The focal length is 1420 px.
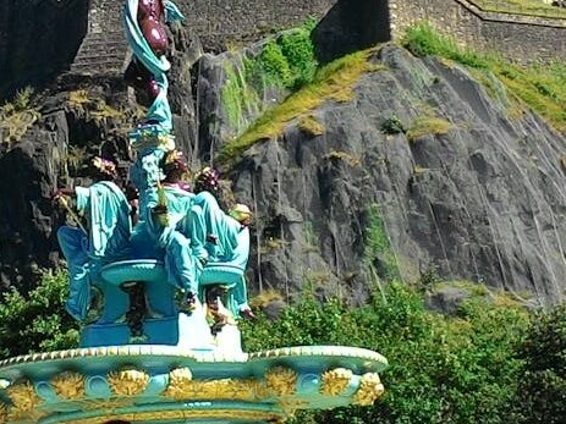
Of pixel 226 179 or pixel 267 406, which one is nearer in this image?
pixel 267 406

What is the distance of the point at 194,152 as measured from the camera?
5507cm

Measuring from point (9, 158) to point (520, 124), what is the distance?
807 inches

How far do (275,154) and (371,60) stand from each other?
7932 mm

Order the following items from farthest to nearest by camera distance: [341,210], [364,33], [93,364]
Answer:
[364,33] → [341,210] → [93,364]

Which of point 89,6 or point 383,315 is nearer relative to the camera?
point 383,315

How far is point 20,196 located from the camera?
52.7 m

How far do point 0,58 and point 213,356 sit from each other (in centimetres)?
5501

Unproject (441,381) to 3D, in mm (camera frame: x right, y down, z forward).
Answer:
(3757, 4020, 34321)

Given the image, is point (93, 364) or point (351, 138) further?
point (351, 138)

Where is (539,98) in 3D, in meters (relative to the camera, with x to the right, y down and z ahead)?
(11.04, -4.91, 61.86)

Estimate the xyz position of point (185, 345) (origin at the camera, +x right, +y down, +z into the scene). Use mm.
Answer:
(-914, 1242, 13327)

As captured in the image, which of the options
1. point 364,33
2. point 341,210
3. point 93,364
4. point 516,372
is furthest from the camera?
point 364,33

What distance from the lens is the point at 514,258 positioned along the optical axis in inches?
2018

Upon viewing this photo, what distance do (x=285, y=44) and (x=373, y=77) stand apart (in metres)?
6.07

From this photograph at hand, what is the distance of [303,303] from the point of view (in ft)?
125

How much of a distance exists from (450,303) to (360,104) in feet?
33.7

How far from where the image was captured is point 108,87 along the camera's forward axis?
55.9 meters

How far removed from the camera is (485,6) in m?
68.1

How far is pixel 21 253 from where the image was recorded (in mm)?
52085

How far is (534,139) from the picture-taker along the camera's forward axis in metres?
57.6

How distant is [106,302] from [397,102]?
42171 mm

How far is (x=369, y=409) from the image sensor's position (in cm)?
3261
